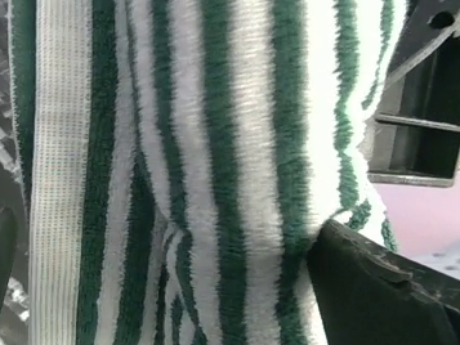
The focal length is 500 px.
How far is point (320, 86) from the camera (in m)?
0.112
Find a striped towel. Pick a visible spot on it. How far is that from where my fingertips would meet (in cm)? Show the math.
Where the fingertips would meet: at (159, 227), depth: about 14.9 cm
Striped towel: at (202, 50), depth: about 11.3 cm
Forward = object depth - fingertip depth = 11.3 - 14.9 = -3.6 cm
Right of the fingertips: about 1.0 cm
Down from the fingertips: about -4.4 cm
Straight-line distance = sqrt(forward^2 + right^2 + down^2) = sqrt((-3.6)^2 + 1.0^2 + (-4.4)^2) = 5.8 cm
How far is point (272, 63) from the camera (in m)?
0.109
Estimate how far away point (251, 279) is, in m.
0.128
